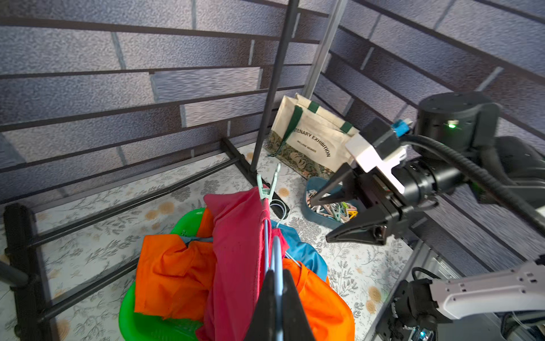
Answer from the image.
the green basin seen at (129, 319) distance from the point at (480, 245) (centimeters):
95.6
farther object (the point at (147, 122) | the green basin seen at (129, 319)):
point at (147, 122)
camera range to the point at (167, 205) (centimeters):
57.3
